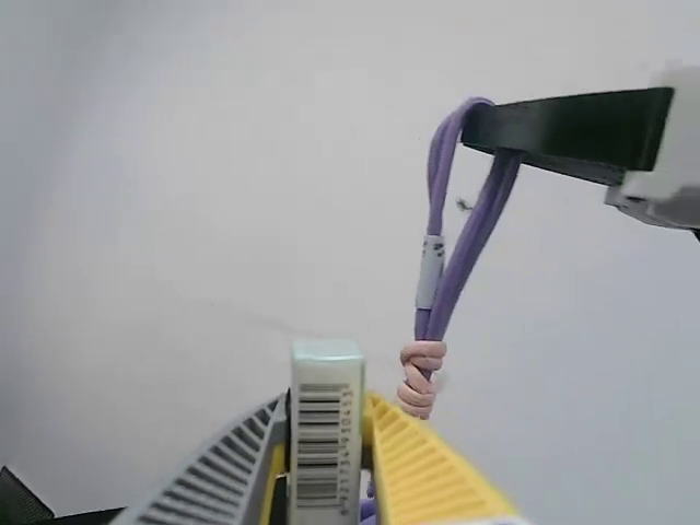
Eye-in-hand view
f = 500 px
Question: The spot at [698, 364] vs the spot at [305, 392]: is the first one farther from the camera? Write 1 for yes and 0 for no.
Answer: 1

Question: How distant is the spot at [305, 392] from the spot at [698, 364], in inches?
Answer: 21.7 inches

